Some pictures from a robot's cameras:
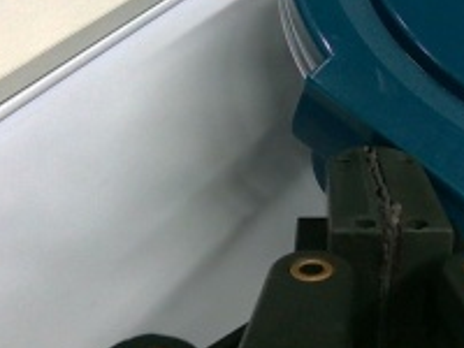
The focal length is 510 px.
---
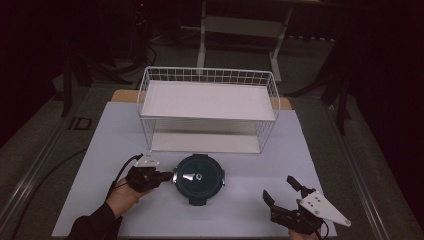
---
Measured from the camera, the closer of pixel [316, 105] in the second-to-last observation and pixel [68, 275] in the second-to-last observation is pixel [316, 105] in the second-to-last observation.
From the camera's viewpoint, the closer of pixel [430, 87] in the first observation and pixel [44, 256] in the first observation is pixel [430, 87] in the first observation.
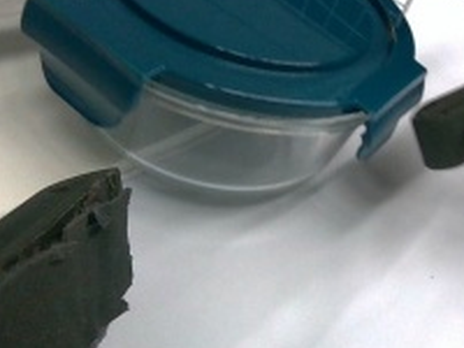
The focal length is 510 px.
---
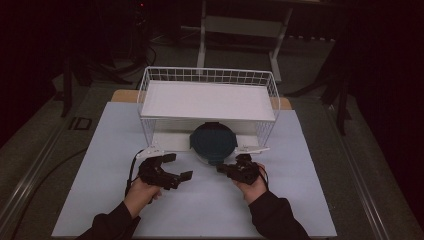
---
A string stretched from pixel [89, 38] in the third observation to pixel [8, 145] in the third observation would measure 2.8 inches.
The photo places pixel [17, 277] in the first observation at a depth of 6.1 inches.
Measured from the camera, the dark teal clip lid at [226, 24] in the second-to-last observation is 7.3 inches away.
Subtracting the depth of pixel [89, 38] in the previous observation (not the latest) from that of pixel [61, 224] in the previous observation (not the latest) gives -3.7 inches.
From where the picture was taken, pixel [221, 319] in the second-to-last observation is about 7.7 inches away.
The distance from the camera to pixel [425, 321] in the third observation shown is 8.3 inches.
